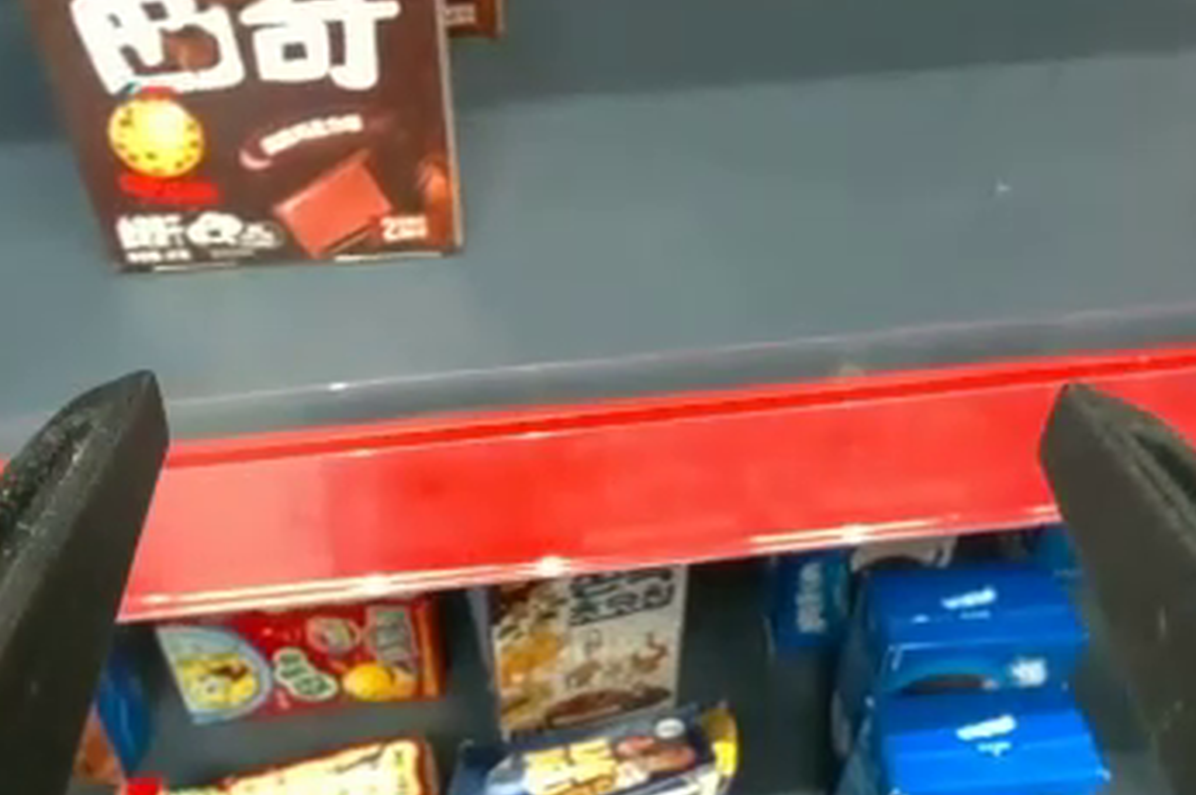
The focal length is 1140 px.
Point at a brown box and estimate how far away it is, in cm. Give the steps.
Position in the image: (233, 1)
Edges: (48, 59), (444, 36)
Span in pixels = √((444 - 48)² + (59 - 36)²) = 397 px
True span ≈ 8.8 cm
Depth = focal length · true span / span in pixels = 1140 · 8.8 / 397 = 25.3 cm
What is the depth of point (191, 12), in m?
0.24
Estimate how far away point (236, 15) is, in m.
0.24
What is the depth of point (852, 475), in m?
0.26
